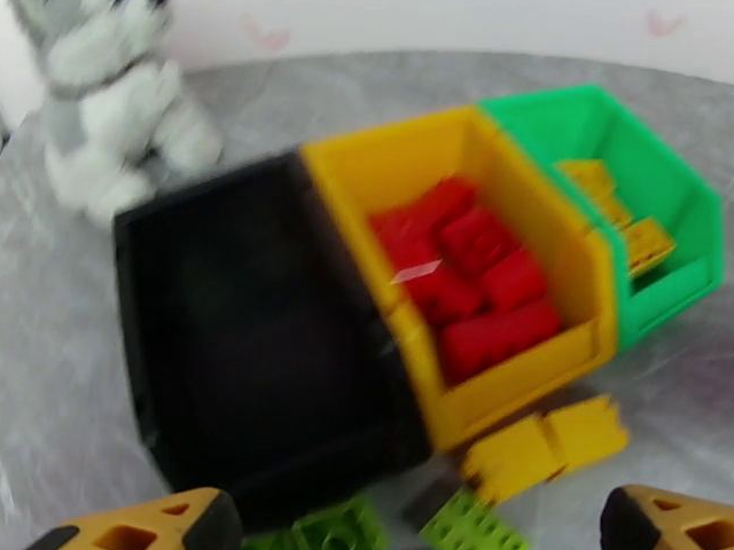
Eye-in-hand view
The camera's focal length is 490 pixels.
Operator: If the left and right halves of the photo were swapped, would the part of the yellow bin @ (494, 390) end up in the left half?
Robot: yes
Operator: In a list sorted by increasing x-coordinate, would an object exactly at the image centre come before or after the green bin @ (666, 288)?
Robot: before
